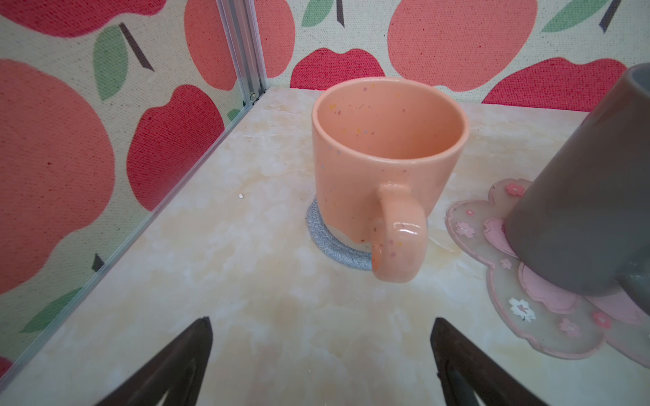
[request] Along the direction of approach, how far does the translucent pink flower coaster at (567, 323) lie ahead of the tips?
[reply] 3.5 cm
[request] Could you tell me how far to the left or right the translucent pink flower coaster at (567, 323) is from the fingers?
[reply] 16.1 cm to the right
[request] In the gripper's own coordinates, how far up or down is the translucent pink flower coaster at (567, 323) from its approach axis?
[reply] 4.7 cm down
